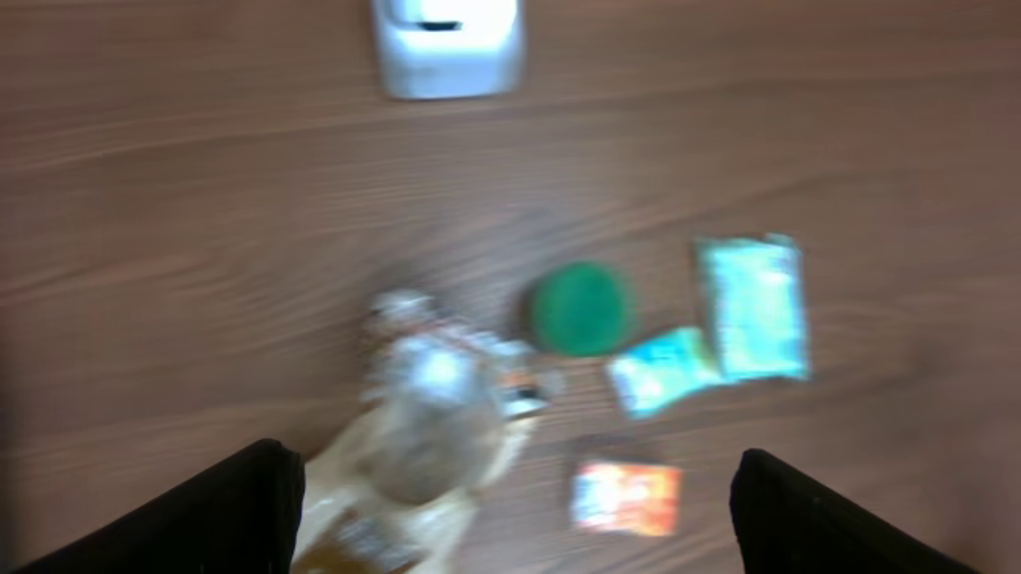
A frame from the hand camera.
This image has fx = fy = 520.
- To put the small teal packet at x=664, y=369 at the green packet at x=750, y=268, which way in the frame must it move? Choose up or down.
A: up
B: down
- A: up
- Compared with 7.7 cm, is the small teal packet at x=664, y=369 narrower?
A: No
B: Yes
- B: Yes
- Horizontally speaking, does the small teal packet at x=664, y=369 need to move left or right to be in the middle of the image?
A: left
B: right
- A: left
